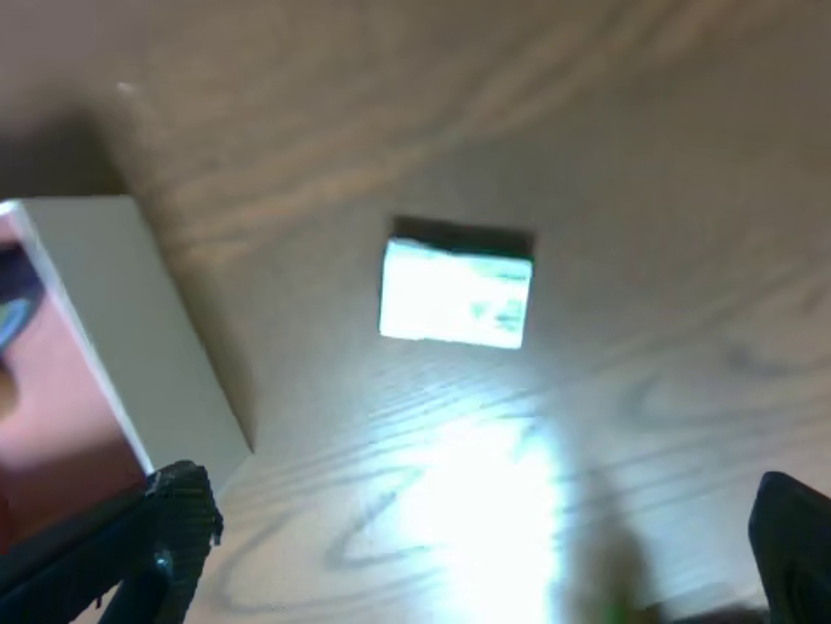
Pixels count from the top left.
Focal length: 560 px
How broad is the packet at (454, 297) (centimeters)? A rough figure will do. 9 cm
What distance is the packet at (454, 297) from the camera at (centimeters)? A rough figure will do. 33 cm
